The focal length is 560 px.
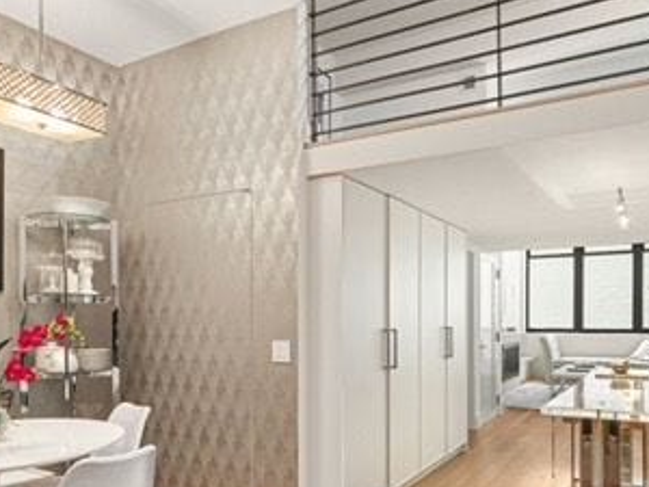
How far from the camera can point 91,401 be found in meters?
3.80

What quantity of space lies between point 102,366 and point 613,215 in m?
4.50

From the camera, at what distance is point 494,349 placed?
24.1 ft

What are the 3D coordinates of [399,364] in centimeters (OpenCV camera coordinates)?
(56, 93, 412)

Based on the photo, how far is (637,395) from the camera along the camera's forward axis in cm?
317

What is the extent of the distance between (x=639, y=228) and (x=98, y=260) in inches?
205

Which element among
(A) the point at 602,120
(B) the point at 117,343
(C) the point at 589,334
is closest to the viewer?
(A) the point at 602,120

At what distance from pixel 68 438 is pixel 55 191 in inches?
83.7

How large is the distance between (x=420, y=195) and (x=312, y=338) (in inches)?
55.8

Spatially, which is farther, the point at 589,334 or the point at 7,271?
the point at 589,334

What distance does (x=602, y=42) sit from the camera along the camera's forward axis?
5972 mm

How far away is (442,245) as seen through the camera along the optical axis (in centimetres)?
517

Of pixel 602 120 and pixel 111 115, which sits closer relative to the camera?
pixel 602 120

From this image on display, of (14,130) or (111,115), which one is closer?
(14,130)

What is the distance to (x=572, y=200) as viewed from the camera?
14.4ft

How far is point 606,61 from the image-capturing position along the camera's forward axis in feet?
20.5

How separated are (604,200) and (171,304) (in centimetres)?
336

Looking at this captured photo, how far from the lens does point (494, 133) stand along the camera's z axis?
2.98 m

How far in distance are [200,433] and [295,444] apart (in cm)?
76

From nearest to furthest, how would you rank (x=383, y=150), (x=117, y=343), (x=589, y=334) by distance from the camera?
1. (x=383, y=150)
2. (x=117, y=343)
3. (x=589, y=334)

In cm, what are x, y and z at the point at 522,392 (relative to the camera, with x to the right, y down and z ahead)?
(313, 241, 861)

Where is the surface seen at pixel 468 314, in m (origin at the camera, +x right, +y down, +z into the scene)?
(1.58, 0.82, 6.09)

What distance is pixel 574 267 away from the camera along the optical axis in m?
10.8
